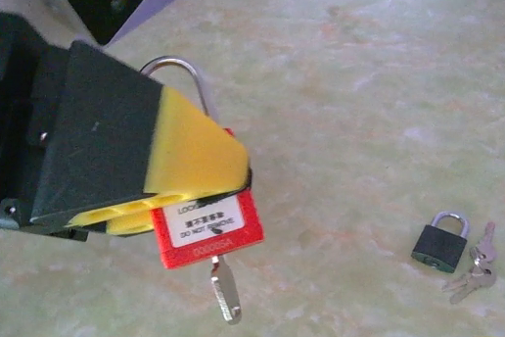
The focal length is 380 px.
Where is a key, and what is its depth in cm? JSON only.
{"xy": [480, 276], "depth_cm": 27.2}
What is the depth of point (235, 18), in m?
0.574
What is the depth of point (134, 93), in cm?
12.0
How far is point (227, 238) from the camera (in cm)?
14.1
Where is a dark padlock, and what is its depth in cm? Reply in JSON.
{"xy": [440, 247], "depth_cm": 28.1}
